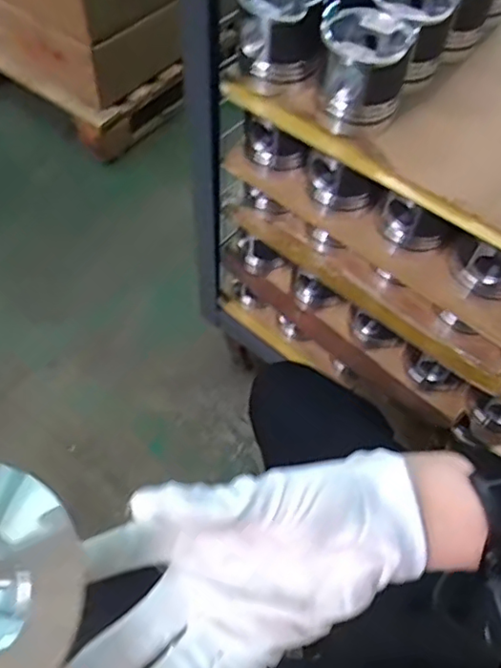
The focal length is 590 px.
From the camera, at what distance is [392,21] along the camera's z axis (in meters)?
0.620

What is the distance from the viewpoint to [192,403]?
1.212m

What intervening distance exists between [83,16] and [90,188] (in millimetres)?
401

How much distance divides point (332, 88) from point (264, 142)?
0.134m

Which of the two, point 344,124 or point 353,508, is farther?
point 344,124

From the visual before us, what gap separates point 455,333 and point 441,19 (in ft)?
1.277

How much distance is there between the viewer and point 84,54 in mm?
1358

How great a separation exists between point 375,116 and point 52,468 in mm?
853

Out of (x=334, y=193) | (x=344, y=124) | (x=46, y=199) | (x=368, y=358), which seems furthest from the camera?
(x=46, y=199)

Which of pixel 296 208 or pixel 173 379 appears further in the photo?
pixel 173 379

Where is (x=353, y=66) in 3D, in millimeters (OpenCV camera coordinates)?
(106, -275, 598)

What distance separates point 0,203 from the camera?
5.118 feet

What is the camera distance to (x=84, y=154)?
155.3 cm

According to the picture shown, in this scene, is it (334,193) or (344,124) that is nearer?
(344,124)

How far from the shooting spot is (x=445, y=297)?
2.346 feet

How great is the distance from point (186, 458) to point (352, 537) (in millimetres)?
906

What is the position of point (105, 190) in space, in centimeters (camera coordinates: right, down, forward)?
(-37.9, -37.6, 155.3)

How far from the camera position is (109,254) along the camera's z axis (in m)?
1.582

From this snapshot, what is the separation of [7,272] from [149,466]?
78.8cm

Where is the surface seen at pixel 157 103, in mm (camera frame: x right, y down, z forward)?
(-246, -614, 1571)

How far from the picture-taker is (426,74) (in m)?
0.698

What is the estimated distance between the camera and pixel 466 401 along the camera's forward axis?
866 millimetres

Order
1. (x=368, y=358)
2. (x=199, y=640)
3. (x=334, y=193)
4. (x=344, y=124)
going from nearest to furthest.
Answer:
(x=199, y=640) < (x=344, y=124) < (x=334, y=193) < (x=368, y=358)
